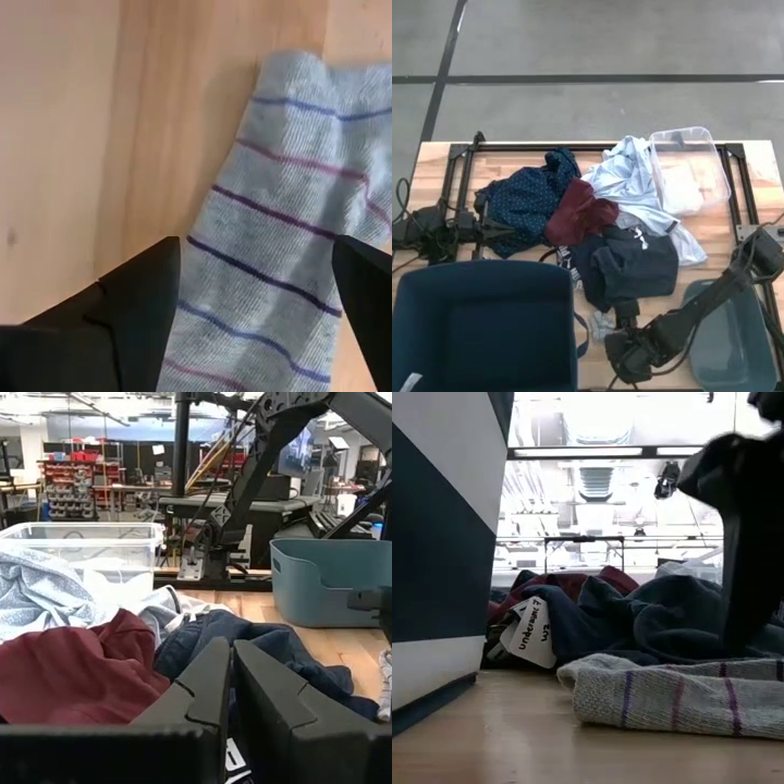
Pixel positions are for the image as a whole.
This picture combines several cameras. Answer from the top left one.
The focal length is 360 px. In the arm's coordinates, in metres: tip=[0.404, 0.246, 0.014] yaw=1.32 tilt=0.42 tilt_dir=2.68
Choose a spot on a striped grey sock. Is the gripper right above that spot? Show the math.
Striped grey sock: at (304, 207)
Spot straight below the gripper: (262, 252)
Error right in the picture ≈ 0.014 m
Error up in the picture ≈ 0.015 m
Picture right, in the arm's axes = (cos(yaw), sin(yaw)) = (cos(1.32), sin(1.32)) = (0.248, 0.969)
Picture up, in the arm's axes = (-sin(yaw), cos(yaw)) = (-0.969, 0.248)
Move = error right · picture right + error up · picture up = 0.014 · (0.248, 0.969) + 0.015 · (-0.969, 0.248) = (-0.011, 0.017) m
Goal = tip + move = (0.404, 0.246) + (-0.011, 0.017) = (0.393, 0.263) m
Distance to move = √((-0.011)² + 0.017²) = 0.02025 m
Lined up (within 0.02 m)? 0.02025 ≥ 0.02, so no
